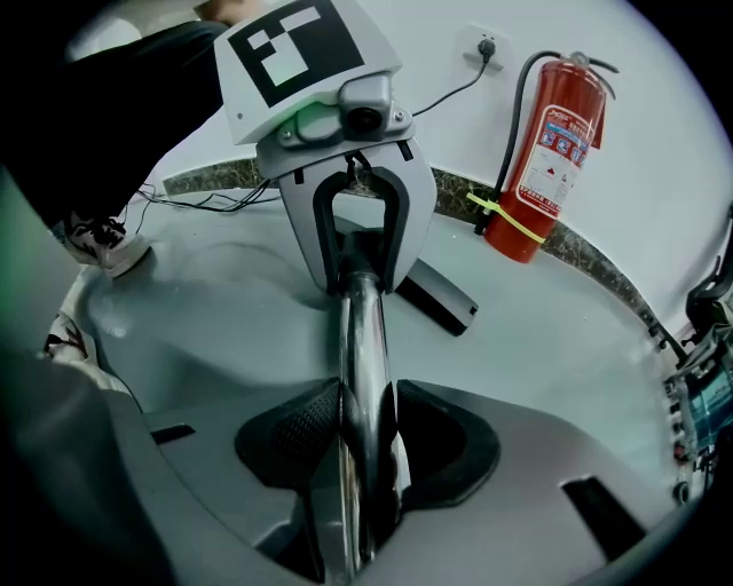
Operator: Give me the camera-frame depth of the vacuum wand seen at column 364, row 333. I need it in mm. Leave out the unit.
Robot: 107
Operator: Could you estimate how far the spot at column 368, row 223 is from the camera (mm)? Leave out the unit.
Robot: 318
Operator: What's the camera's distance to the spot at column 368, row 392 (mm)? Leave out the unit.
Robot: 91
